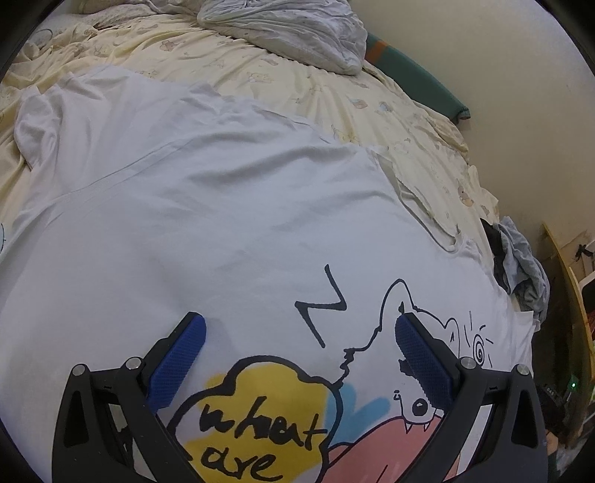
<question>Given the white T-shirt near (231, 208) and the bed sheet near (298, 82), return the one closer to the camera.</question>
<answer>white T-shirt</answer>
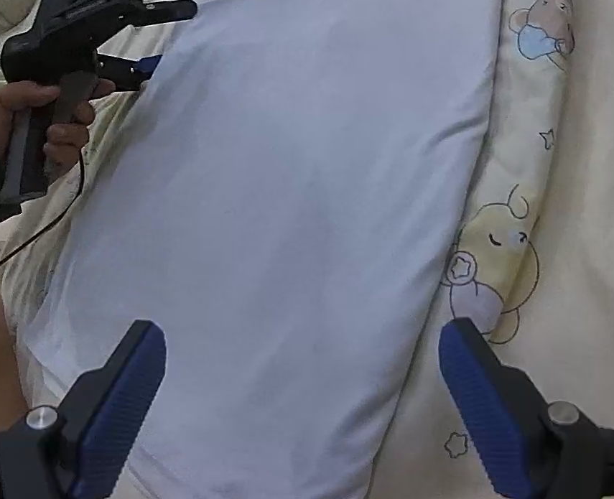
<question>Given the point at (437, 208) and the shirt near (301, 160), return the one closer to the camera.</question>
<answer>point at (437, 208)</answer>
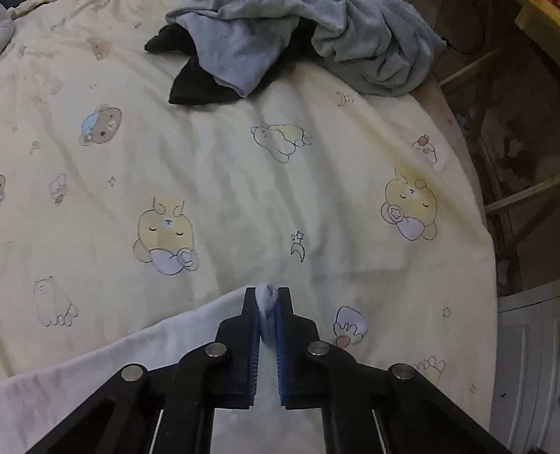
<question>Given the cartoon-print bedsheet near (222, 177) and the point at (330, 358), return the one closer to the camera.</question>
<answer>point at (330, 358)</answer>
